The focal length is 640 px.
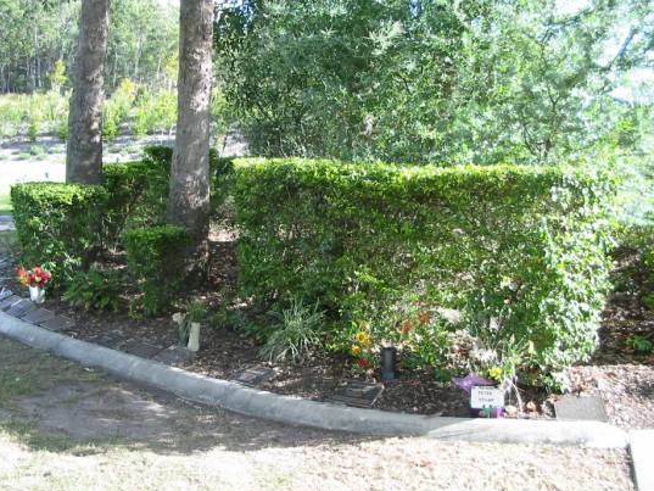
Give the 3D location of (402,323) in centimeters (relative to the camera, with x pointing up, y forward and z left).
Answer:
(-61, 504, -59)

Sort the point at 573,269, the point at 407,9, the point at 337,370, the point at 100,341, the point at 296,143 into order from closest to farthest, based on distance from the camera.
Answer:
the point at 573,269
the point at 337,370
the point at 100,341
the point at 407,9
the point at 296,143

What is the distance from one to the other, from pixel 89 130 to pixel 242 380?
4420mm

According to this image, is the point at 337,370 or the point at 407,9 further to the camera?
the point at 407,9

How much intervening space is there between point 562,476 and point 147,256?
4278 millimetres

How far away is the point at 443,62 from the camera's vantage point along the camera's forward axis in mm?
7237

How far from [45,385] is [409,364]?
2.96 meters

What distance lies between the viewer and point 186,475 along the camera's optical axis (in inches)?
144

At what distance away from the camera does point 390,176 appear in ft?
16.2

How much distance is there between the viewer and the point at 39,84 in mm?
50343

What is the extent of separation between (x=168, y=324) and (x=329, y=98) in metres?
3.12

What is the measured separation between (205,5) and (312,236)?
2.86 m

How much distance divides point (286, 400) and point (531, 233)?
2.11m

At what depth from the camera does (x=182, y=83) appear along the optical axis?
6735 mm

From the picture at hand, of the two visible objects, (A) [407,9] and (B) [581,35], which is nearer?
(B) [581,35]

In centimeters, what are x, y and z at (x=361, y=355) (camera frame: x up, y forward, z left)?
(-86, 502, -27)

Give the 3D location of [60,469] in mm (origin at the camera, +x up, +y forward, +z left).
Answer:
(-1305, 3710, 1553)

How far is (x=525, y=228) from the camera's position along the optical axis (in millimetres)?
4483

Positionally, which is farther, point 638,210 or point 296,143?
point 296,143

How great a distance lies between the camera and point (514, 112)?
6.22 metres

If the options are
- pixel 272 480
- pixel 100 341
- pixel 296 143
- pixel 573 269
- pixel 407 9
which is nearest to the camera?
pixel 272 480

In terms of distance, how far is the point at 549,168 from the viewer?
4400 millimetres

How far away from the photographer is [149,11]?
45.8m
